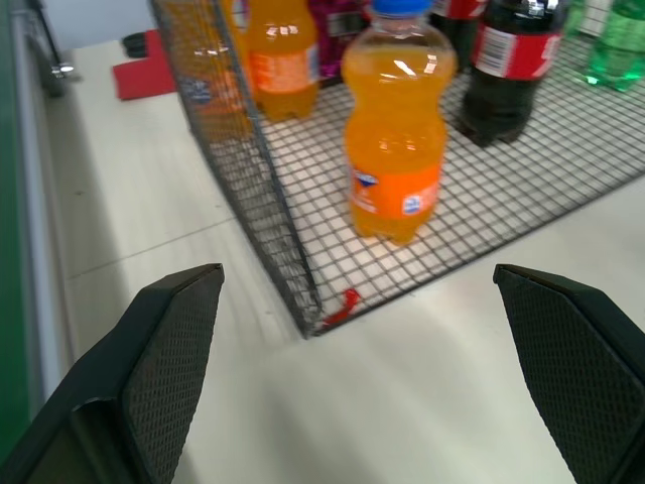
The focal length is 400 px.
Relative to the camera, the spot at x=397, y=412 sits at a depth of 208 millimetres.
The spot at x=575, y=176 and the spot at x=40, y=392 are 374 millimetres apart.
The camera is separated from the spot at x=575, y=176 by 321 millimetres.
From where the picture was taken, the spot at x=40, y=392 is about 150 millimetres away.
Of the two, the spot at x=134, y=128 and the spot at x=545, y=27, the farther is the spot at x=134, y=128.
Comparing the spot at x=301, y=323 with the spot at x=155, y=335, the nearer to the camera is the spot at x=155, y=335.
